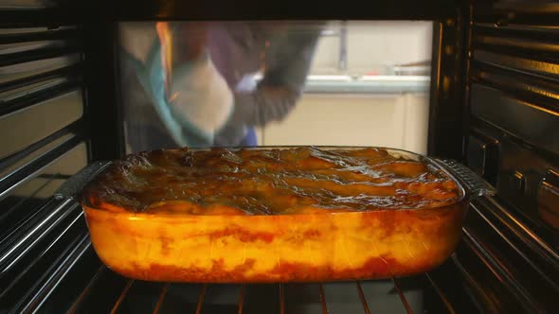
depth order the oven door glass vs the dish handle at (x=467, y=178) - farther = oven door glass
range the oven door glass at (x=275, y=83) to the glass baking dish at (x=284, y=240) (millimeters) = 312
front-most of point (x=238, y=221), point (x=279, y=61) = point (x=238, y=221)
distance camera to point (x=427, y=252) (millimeters) = 875
viewer distance to the glass baking dish (millimeters) = 851
depth to point (x=550, y=251) (millimeters) = 895
